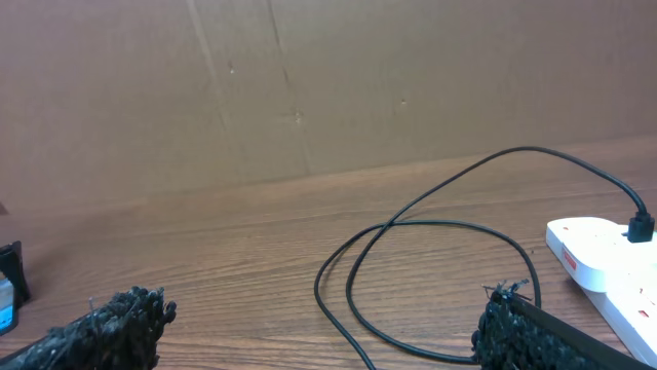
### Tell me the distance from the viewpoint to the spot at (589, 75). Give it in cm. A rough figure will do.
About 51 cm

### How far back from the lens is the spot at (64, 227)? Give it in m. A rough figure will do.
About 0.69 m

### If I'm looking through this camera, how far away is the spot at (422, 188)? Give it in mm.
About 518 mm

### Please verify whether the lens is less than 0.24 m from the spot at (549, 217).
No

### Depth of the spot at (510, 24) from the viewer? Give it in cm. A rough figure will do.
About 50 cm

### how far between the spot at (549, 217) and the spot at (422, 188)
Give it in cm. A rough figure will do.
About 17 cm

